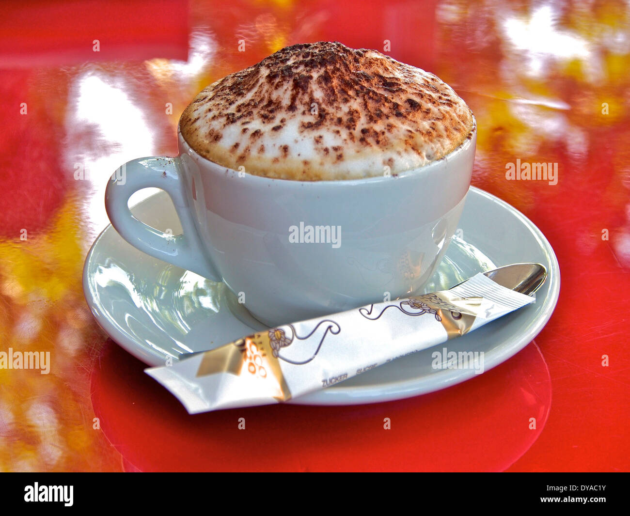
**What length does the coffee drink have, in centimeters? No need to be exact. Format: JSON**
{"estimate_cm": 9}

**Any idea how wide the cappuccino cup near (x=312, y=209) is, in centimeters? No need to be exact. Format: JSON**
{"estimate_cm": 8}

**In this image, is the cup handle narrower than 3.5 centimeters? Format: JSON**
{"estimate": true}

